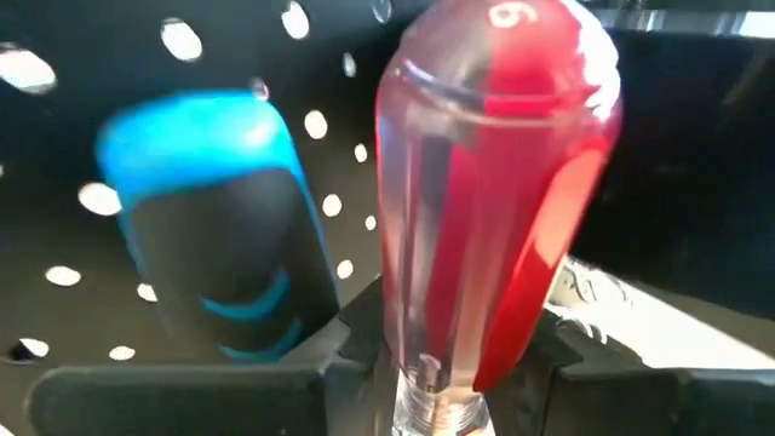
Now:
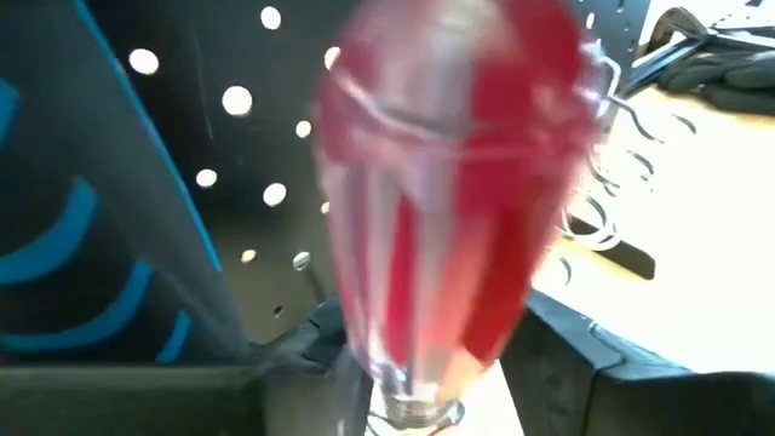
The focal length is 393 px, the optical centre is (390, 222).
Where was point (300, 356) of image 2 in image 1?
on the gripper
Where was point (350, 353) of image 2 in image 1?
on the gripper
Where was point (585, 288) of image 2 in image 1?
hidden
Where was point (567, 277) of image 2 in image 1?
hidden
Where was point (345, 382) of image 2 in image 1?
on the gripper
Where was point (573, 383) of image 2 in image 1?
on the gripper
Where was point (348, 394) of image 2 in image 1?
on the gripper
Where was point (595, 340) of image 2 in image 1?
on the gripper
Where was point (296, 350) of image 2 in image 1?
on the gripper
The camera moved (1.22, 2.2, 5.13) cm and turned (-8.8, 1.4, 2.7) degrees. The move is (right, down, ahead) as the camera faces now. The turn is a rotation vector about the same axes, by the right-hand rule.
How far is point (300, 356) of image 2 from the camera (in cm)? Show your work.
Match in image 1: it moves with the camera, so can't triangulate
Depth by eye ≈ 6.1 cm
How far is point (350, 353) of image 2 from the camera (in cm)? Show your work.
Match in image 1: it moves with the camera, so can't triangulate
Depth by eye ≈ 6.7 cm
